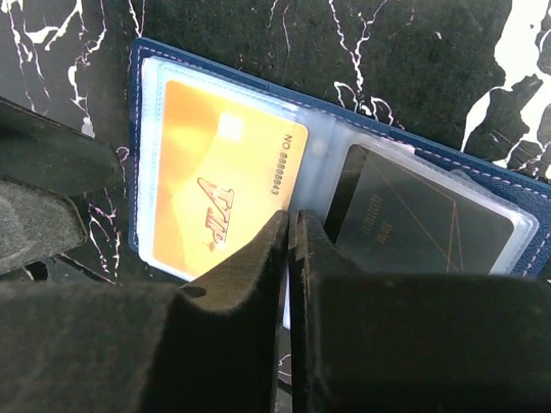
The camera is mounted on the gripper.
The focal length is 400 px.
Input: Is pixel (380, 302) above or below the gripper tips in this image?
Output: Pixel (380, 302) appears below the gripper tips in the image.
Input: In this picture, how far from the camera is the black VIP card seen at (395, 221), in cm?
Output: Measured from the camera, the black VIP card seen at (395, 221) is 13 centimeters away.
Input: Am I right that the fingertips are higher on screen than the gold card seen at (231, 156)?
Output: No.
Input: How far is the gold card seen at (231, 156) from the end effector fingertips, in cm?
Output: Right now, the gold card seen at (231, 156) is 3 centimeters from the gripper tips.
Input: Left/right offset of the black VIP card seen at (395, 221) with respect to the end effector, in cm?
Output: Laterally, the black VIP card seen at (395, 221) lies away from the gripper tips by 4 centimeters to the right.
